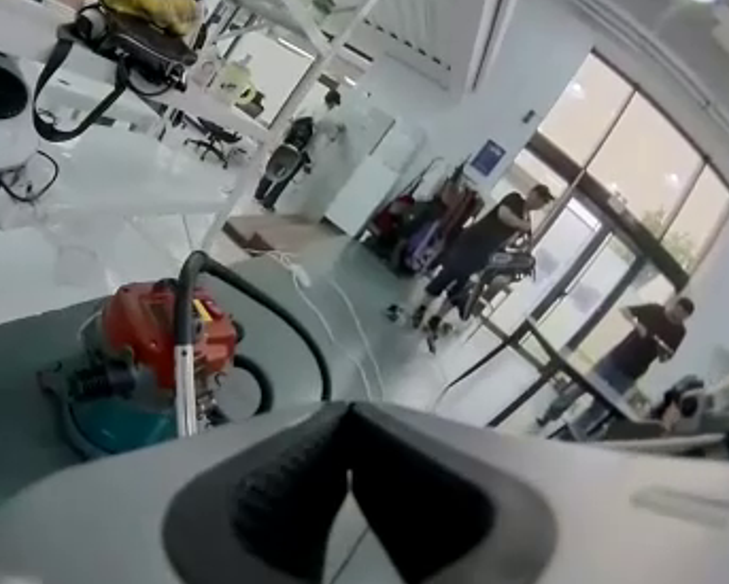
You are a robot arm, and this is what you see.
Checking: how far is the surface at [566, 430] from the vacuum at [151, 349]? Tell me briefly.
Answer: roughly 2.25 m
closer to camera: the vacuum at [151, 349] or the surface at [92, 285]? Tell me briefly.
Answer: the vacuum at [151, 349]
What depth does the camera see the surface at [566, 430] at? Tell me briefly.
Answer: Estimated at 1.82 m.
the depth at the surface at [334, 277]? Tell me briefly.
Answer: Somewhere near 2.56 m.
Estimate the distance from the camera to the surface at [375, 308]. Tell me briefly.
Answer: The surface at [375, 308] sits about 2.56 m away.
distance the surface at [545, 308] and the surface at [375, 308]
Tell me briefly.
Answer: ~3.31 m
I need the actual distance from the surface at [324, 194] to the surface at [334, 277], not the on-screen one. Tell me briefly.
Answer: 1.90 m
